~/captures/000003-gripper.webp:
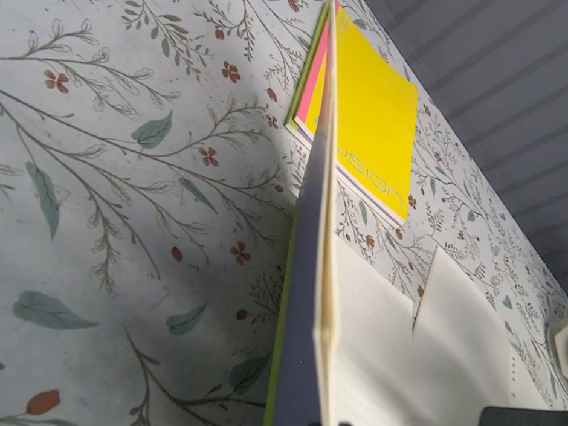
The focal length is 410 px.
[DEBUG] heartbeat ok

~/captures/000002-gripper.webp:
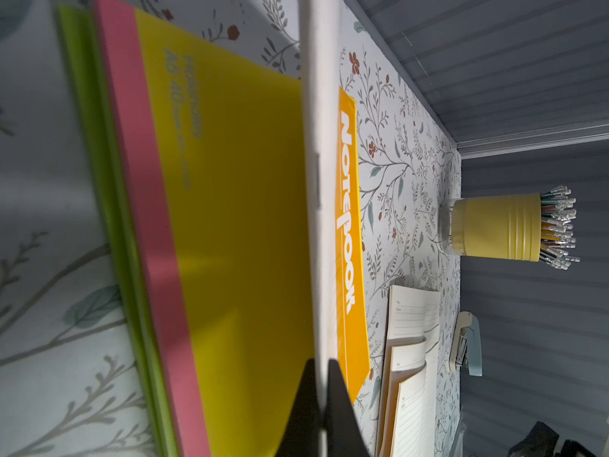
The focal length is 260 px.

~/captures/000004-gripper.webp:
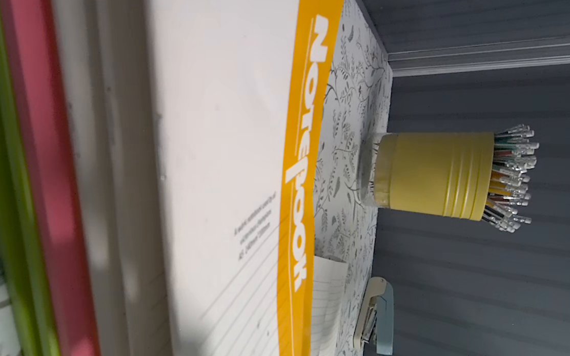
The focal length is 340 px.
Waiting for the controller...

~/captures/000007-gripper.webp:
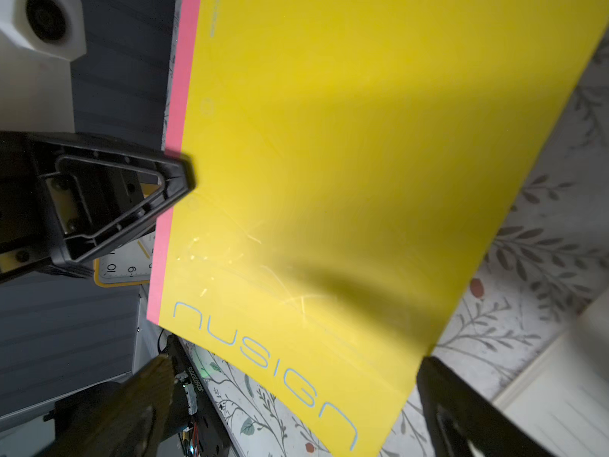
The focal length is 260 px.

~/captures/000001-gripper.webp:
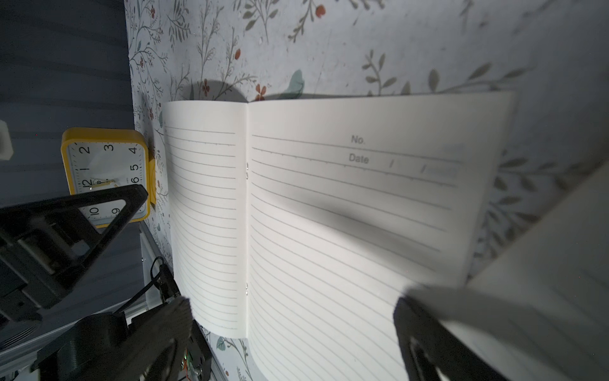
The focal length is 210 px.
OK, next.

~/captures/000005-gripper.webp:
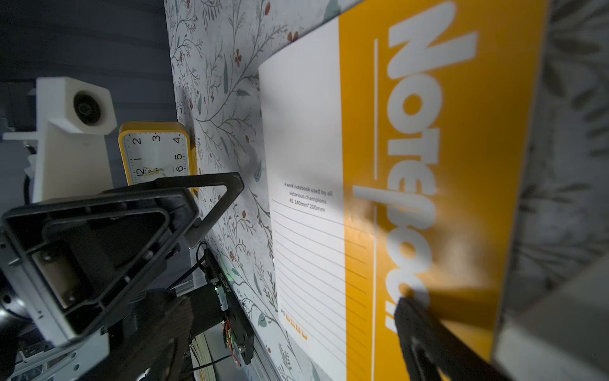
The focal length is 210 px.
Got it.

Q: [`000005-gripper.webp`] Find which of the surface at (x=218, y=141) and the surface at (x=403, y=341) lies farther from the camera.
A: the surface at (x=218, y=141)
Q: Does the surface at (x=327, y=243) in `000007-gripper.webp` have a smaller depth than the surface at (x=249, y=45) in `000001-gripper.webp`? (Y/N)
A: Y
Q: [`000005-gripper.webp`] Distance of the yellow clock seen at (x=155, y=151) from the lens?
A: 13.8 inches
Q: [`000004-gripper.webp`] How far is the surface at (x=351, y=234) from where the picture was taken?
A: 22.6 inches
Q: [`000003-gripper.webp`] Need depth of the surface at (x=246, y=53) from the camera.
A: 13.2 inches
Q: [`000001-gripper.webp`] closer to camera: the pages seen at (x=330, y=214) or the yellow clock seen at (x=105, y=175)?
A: the pages
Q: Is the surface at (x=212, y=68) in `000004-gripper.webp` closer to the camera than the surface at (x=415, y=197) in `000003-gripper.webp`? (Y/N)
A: Y
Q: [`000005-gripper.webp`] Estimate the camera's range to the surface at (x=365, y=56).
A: 3.8 inches
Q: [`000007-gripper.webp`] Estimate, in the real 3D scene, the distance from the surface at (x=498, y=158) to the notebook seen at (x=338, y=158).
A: 2.0 inches
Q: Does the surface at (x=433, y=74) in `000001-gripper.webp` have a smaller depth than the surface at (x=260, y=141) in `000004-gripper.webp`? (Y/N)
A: Y
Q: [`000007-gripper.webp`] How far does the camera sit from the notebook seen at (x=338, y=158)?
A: 4.0 inches
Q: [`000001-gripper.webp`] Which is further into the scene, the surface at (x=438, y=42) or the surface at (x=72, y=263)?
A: the surface at (x=72, y=263)
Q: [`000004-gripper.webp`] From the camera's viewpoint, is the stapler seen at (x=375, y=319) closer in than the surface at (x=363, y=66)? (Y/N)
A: N
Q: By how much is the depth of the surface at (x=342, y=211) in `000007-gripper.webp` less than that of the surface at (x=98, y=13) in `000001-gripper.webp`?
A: 10.3 inches
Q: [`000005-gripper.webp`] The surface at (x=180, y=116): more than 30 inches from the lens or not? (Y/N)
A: N
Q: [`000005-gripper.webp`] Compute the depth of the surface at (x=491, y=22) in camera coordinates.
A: 2.5 inches
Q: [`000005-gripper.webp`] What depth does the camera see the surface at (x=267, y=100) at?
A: 6.7 inches
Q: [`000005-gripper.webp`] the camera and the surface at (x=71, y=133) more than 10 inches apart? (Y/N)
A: N
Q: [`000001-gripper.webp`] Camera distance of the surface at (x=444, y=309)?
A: 3.3 inches
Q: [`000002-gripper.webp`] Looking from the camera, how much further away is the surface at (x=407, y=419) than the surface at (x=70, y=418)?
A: 8.0 inches
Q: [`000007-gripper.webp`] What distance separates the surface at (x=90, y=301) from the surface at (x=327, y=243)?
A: 24.2 inches
